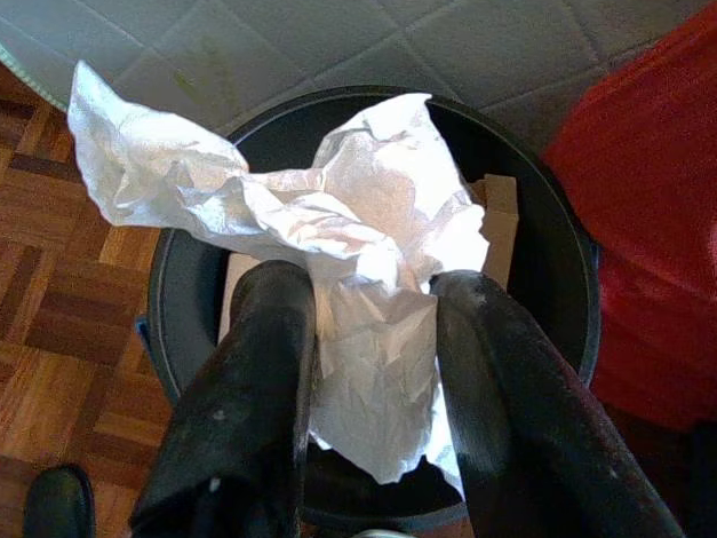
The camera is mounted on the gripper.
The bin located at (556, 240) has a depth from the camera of 31.6 centimeters.
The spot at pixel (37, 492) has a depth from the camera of 53.4 centimeters.
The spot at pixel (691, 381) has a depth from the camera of 42.3 centimeters.
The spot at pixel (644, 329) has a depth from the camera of 35.3 centimeters.
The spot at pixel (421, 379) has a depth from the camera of 9.2 centimeters.
